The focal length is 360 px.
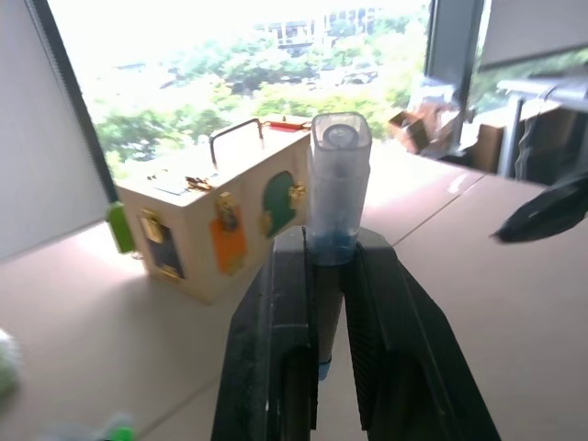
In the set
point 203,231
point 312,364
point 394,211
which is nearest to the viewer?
point 312,364

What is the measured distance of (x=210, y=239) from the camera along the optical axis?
1.332 feet

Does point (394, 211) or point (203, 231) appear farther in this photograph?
point (394, 211)

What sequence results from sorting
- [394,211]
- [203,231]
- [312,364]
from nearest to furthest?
[312,364]
[203,231]
[394,211]

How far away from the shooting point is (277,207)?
49.6cm

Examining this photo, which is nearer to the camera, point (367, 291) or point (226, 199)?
point (367, 291)

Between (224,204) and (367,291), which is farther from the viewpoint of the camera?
(224,204)

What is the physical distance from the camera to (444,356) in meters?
0.06

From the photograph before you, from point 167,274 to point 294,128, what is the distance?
0.28 metres

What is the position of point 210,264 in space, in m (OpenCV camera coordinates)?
(-0.094, 0.048, 0.411)

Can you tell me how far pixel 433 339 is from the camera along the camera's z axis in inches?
2.44

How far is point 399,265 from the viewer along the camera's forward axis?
7.7 centimetres

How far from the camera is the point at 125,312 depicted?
0.41 metres

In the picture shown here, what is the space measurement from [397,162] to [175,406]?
0.61 meters

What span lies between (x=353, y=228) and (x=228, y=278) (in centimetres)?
37.7

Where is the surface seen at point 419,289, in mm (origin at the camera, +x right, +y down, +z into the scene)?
(25, 13, 72)

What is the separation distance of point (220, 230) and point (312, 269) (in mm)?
345

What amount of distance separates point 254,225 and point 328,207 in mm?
390

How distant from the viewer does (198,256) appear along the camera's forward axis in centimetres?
39.6

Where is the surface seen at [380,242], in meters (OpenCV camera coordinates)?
(0.020, 0.005, 0.085)

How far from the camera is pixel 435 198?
589 mm

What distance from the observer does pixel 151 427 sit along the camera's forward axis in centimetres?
28.3
